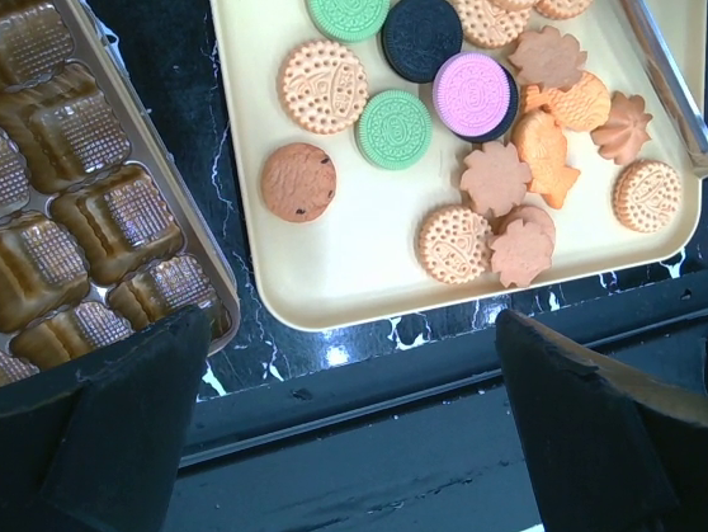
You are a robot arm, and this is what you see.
which way would the brown moulded insert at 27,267 have to go, left or right, to be in the middle of the frame horizontally? -> right
Would the fingertips undershoot the level of the brown moulded insert were the gripper moved 80 mm forward along its axis? Return a boolean. -> false
Would reaching the yellow tray at 343,269 require the gripper fingertips to move farther than 90 mm in a straight line? Return a boolean. -> true
